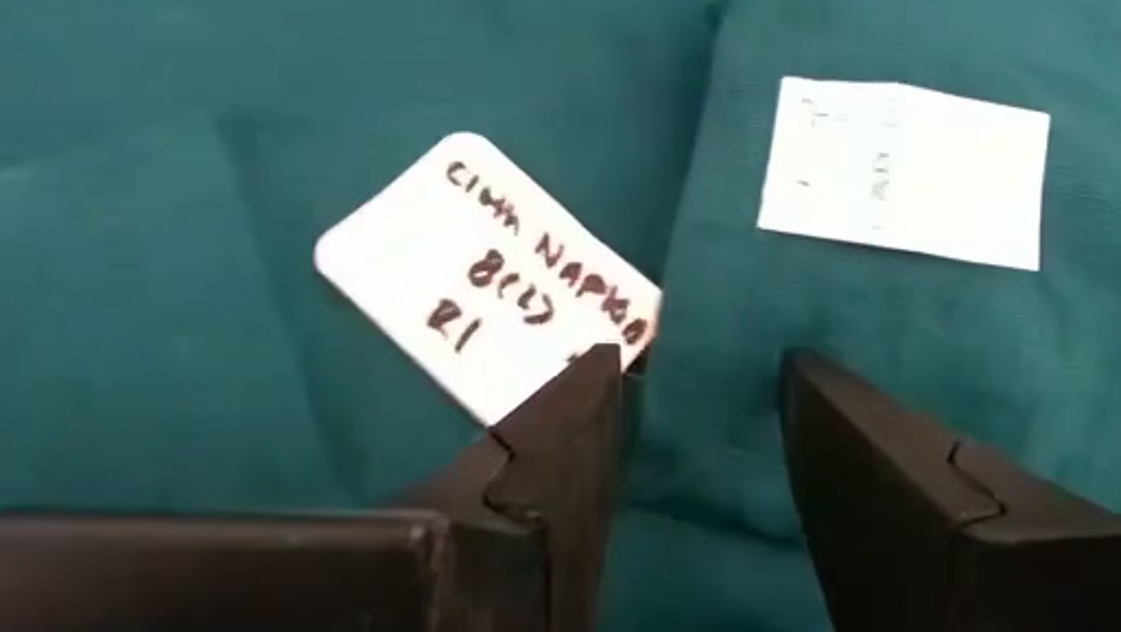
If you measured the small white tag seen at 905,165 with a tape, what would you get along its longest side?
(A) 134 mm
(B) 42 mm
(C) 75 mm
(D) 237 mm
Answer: B
